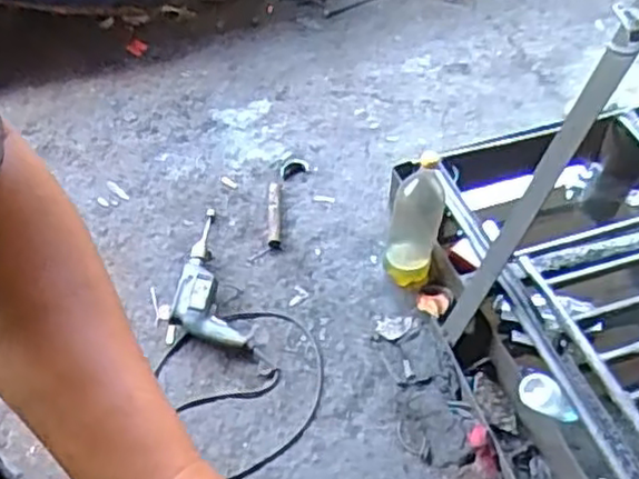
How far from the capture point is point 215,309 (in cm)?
171.4

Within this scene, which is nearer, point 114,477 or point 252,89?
point 114,477

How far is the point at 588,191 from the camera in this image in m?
2.036

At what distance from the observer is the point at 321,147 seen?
2048 mm

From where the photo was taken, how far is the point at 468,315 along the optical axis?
157.1 cm

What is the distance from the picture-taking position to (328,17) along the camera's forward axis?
2532 millimetres

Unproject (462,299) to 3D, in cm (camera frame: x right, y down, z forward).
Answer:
(28.8, 12.2, 156.8)

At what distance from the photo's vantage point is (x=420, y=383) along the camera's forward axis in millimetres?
1546

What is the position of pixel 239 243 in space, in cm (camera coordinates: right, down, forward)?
(-19.4, 1.1, 185.8)

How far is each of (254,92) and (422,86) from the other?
1.605 ft

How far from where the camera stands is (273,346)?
1.619m

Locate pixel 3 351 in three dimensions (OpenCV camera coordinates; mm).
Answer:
(-148, 53, 350)

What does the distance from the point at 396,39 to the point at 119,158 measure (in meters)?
0.964

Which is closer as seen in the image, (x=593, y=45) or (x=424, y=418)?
(x=424, y=418)

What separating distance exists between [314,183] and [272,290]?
359mm

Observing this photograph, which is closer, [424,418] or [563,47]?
[424,418]

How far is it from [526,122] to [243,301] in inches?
38.05

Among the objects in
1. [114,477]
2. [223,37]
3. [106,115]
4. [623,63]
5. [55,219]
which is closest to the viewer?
[114,477]

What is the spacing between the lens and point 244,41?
2.315 metres

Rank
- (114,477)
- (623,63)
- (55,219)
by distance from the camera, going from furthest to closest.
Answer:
(623,63) → (55,219) → (114,477)

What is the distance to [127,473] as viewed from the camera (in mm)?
318

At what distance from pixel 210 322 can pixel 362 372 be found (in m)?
0.335

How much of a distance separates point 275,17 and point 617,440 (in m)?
1.794
